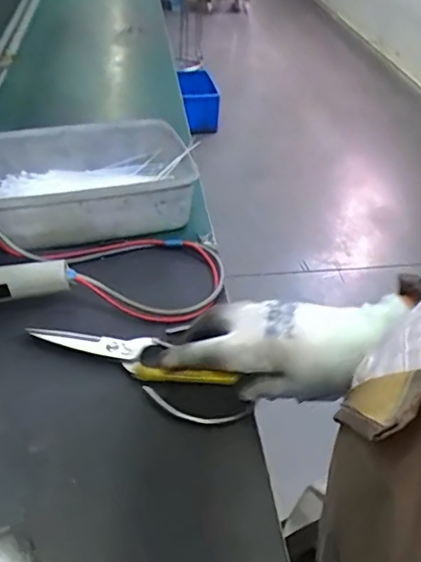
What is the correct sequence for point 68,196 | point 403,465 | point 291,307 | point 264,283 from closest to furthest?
point 403,465 < point 291,307 < point 68,196 < point 264,283

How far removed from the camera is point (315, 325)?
0.367 m

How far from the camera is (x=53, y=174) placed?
0.642 m

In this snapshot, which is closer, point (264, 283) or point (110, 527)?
point (110, 527)

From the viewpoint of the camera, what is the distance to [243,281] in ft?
5.266

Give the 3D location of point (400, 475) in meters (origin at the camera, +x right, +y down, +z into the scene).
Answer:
(0.066, 0.067, 0.180)

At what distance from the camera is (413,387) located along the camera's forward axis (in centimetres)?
19.4

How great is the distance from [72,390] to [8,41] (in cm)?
96.2

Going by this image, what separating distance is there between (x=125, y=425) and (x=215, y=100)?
7.401ft

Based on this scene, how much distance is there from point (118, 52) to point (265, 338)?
909 mm

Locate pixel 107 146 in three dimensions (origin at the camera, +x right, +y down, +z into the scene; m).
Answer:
(-0.122, -0.160, 0.636)

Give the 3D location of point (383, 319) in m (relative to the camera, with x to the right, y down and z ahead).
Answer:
(0.118, 0.026, 0.359)

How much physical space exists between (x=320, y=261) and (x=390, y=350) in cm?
154.8

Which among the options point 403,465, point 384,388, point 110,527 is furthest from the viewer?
point 110,527

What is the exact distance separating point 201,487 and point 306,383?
0.101 meters

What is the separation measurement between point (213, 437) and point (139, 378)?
0.262ft

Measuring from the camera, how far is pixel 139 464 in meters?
0.364

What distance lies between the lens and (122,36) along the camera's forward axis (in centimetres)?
108.7

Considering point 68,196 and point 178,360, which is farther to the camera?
point 68,196

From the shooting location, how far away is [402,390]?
0.654 feet

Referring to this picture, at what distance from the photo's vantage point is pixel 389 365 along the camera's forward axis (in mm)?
223

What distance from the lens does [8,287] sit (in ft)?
1.504

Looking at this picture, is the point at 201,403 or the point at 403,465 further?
the point at 201,403
